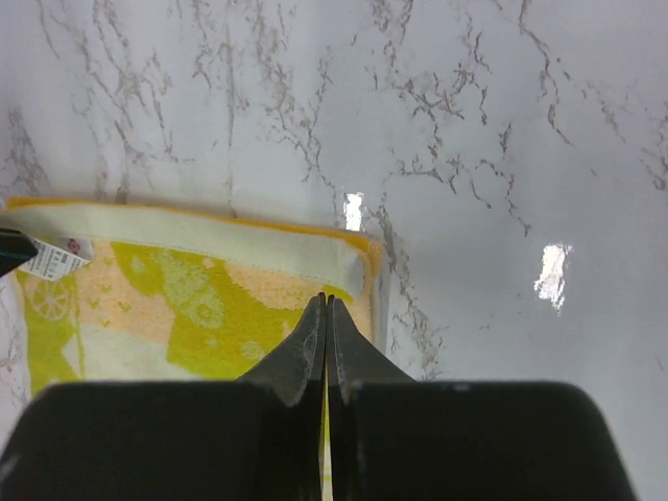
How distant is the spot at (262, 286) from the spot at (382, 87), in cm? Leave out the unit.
10.0
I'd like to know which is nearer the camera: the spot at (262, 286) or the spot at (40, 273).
spot at (262, 286)
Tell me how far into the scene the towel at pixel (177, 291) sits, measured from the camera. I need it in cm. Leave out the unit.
21.0
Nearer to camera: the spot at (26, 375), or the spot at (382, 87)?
spot at (382, 87)
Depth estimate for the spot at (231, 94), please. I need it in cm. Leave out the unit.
18.1
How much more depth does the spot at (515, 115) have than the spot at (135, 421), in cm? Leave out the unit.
10.9
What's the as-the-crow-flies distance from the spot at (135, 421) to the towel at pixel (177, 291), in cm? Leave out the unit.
18.9
